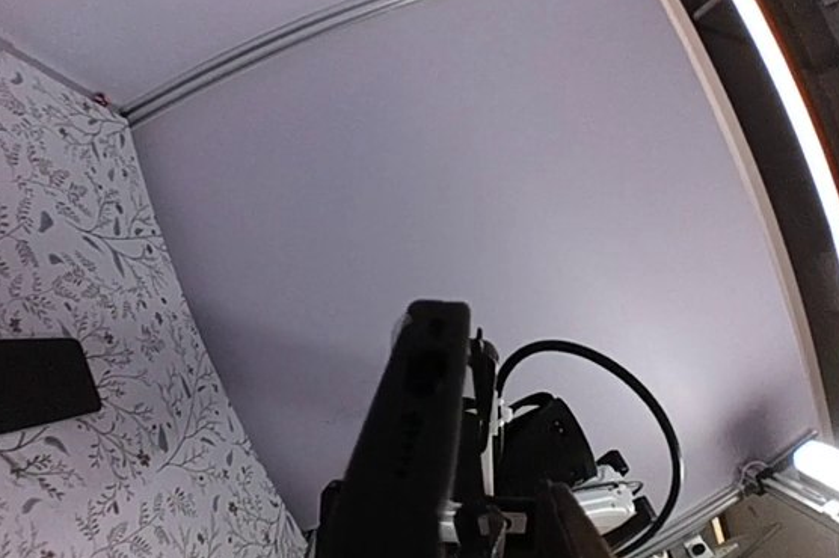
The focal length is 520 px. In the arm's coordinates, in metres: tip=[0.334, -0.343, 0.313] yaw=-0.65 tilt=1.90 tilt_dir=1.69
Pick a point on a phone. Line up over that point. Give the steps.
Phone: pixel (43, 383)
Going straight down, the gripper lands: left of the picture
Gap right in the picture: about -0.168 m (measured parallel to the ground, though from here the point appears right of the landing spot)
Gap up in the picture: about 0.205 m
Picture right, in the arm's axes = (cos(yaw), sin(yaw)) = (cos(-0.65), sin(-0.65)) = (0.796, -0.605)
Picture up, in the arm's axes = (-sin(yaw), cos(yaw)) = (0.605, 0.796)
Move = gap right * picture right + gap up * picture up = -0.168 * (0.796, -0.605) + 0.205 * (0.605, 0.796) = (-0.010, 0.265) m
Goal = tip + move = (0.334, -0.343) + (-0.010, 0.265) = (0.324, -0.078) m
Length of the move = sqrt((-0.010)^2 + 0.265^2) = 0.265 m
Lined up before moving (within 0.02 m)? 0.265 >= 0.02, so no
